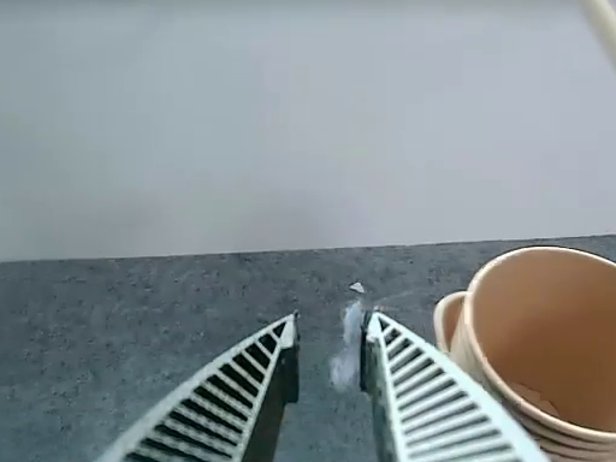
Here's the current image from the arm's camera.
Tell me the distance from the viewpoint to the spot at (81, 172). Tell me briefly. Answer: Its depth is about 16.3 in.
Tell me the distance from the viewpoint to the spot at (234, 402). Tell me briefly. Answer: Its depth is about 4.0 in.
Tell me the distance from the viewpoint to the spot at (223, 160). Tell me briefly. Answer: Its depth is about 16.3 in.
Tell me the distance from the viewpoint to the spot at (212, 179). Tell me briefly. Answer: Its depth is about 16.7 in.
Tell me the distance from the viewpoint to the spot at (372, 236). Tell me briefly. Answer: Its depth is about 18.5 in.
Tell me the distance from the viewpoint to the spot at (369, 154). Tell me briefly. Answer: Its depth is about 16.4 in.
how far apart the spot at (223, 160) and the spot at (45, 361)
Tell me briefly. Answer: Roughly 7.5 in in a straight line.
